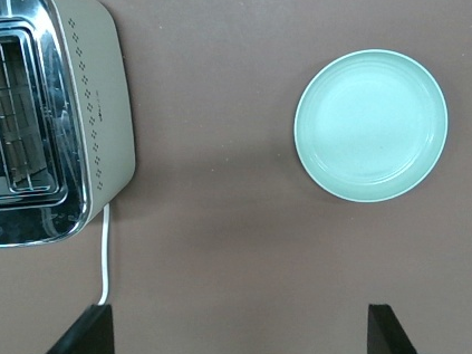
Q: When laying out callouts, which side of the toaster, right or left, is nearer the gripper?
a) left
b) right
A: b
Q: After a vertical flip of this frame, where would the toaster appear: left or right?
a) right
b) left
A: b
